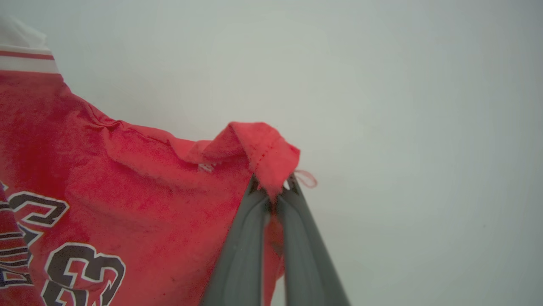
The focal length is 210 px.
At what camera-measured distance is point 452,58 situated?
0.30 m

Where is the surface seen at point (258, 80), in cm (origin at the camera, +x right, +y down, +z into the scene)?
(-1.9, -12.3, 36.8)

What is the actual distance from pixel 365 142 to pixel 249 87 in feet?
0.73

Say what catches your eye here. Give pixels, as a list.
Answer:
- garment (127, 183)

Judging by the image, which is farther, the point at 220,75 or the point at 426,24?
the point at 220,75

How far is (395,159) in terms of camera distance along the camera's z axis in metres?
0.34

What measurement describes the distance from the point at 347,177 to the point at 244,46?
0.29 metres

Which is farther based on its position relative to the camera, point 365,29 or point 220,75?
point 220,75

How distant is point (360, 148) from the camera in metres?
0.35

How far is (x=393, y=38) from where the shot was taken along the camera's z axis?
0.31 m

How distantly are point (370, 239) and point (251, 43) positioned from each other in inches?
16.27

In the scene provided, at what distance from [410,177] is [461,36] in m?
0.23

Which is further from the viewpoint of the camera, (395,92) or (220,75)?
(220,75)

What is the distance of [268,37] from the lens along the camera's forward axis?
348mm

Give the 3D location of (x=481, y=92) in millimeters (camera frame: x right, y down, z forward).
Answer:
(321, -86, 299)

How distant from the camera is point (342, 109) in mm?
345

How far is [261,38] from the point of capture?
13.84 inches

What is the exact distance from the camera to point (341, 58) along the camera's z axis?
1.083 feet
